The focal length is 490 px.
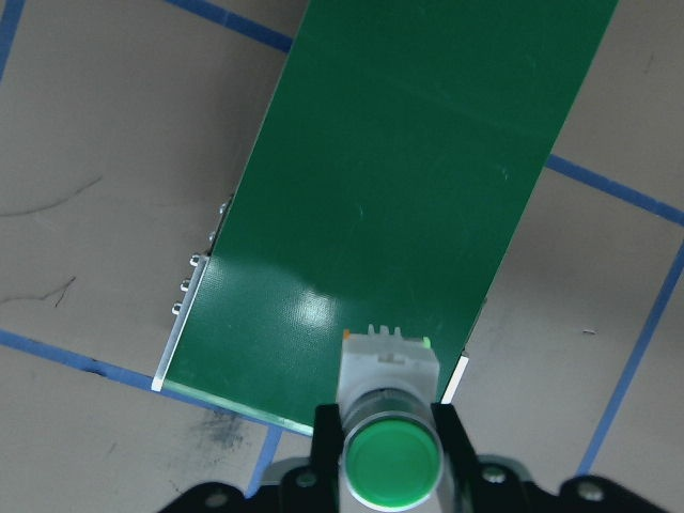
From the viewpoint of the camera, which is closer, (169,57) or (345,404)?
(345,404)

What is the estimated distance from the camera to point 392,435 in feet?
0.428

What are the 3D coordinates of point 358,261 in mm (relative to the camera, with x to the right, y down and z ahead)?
(6, 4, 265)

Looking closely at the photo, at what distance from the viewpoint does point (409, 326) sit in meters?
0.274

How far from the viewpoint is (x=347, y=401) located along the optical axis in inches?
6.01

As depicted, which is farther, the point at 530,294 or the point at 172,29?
the point at 530,294

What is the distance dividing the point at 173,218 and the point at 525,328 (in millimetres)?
258

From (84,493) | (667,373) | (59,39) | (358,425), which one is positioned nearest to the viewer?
(358,425)

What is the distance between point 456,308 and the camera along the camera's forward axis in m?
0.274

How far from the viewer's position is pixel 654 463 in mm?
390

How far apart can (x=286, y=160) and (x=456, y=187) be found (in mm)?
91

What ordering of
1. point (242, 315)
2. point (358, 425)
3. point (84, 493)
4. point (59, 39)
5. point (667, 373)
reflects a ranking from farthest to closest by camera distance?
point (667, 373)
point (84, 493)
point (59, 39)
point (242, 315)
point (358, 425)

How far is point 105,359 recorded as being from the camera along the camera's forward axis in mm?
332

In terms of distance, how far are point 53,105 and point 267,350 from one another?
20.3cm

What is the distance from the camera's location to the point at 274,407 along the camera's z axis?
0.899 ft

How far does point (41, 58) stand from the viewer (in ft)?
0.984

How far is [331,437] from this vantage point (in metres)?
0.135

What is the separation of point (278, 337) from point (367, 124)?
0.122m

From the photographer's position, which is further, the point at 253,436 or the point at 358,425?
the point at 253,436

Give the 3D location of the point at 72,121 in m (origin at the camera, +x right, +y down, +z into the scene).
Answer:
(-0.172, -0.083, 0.307)

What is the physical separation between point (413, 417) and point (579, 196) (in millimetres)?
275

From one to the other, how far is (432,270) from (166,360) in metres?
0.151

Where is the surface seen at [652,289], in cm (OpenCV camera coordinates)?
(22.6, 2.7, 36.6)
